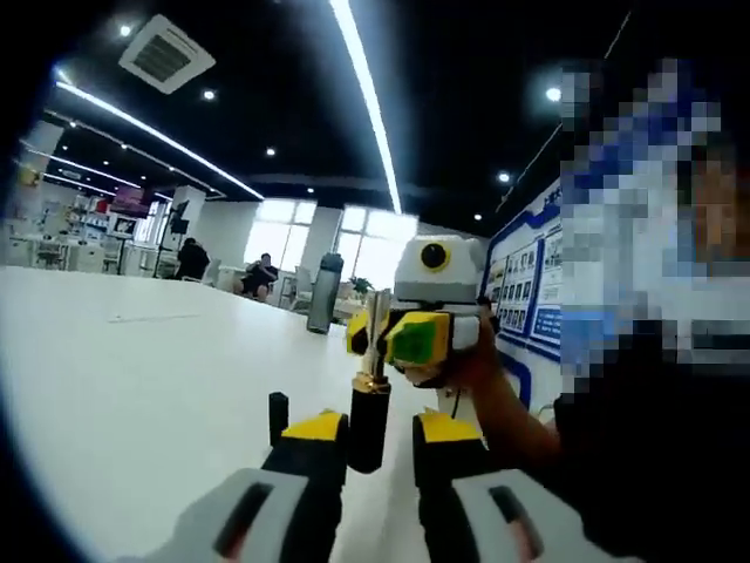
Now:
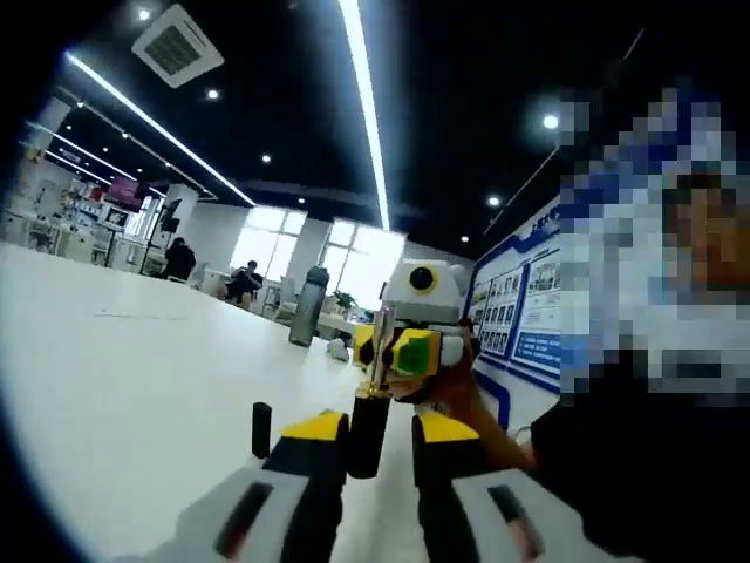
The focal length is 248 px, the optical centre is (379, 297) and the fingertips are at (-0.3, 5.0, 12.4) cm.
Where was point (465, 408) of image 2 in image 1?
[486, 388]
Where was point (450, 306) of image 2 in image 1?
[466, 284]
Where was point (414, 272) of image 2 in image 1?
[425, 249]
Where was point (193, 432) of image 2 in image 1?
[208, 426]
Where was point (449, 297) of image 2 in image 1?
[464, 274]
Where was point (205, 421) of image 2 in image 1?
[221, 415]
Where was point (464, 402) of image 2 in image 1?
[486, 382]
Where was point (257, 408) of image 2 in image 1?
[273, 399]
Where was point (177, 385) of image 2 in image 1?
[192, 381]
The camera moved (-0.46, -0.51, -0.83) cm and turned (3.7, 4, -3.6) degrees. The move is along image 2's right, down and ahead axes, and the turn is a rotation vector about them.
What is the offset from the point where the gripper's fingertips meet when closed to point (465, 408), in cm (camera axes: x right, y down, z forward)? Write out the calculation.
In image 1: (486, 388)
Lens distortion: too large to triangulate
Depth by eye ≈ 26.3 cm
Right of the camera ≈ 10.4 cm
Down from the camera ≈ 13.4 cm
From the fingertips = (right, down, depth) - fingertips = (10.4, 13.4, 26.3) - (-0.3, 5.0, 12.4) = (10.7, 8.4, 13.9) cm
Between the fingers? no
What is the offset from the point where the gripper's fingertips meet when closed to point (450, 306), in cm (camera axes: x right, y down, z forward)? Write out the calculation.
In image 1: (466, 284)
Lens distortion: small
With the camera's turn undone = (466, 284) rotated by (-3.7, -4, 3.6) degrees = (447, 305)
Disparity in x = 447 - 450 = -3 px, too small to triangulate
Depth by eye ≈ 22.3 cm
Right of the camera ≈ 6.6 cm
Down from the camera ≈ 0.9 cm
From the fingertips = (right, down, depth) - fingertips = (6.6, 0.9, 22.3) - (-0.3, 5.0, 12.4) = (6.9, -4.1, 9.9) cm
Between the fingers? no
